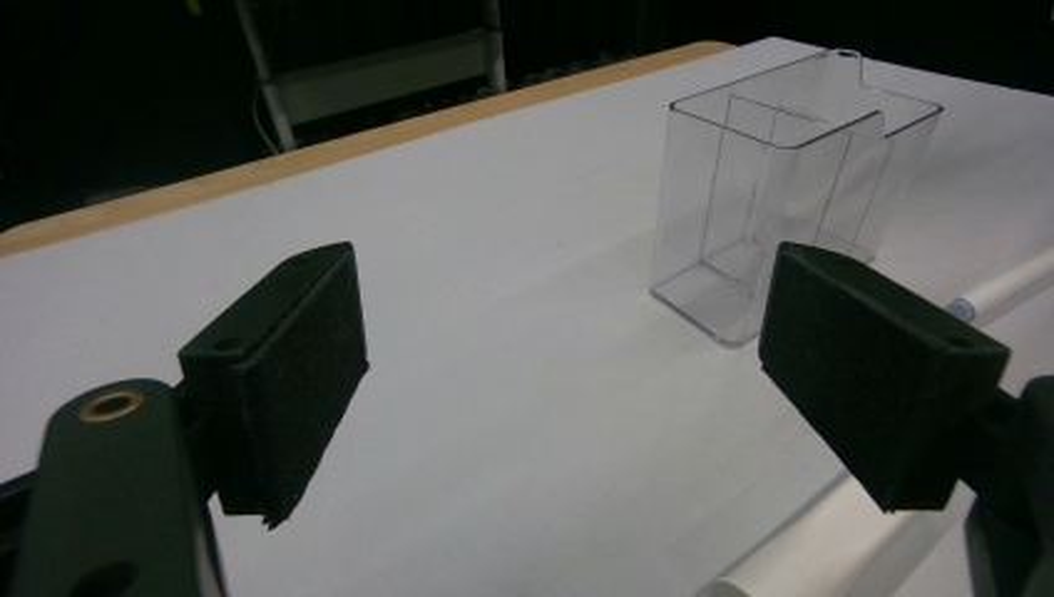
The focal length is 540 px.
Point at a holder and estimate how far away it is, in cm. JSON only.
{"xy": [786, 187], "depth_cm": 20.5}
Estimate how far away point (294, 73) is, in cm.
164.3
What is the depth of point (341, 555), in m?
0.192
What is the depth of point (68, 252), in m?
0.363
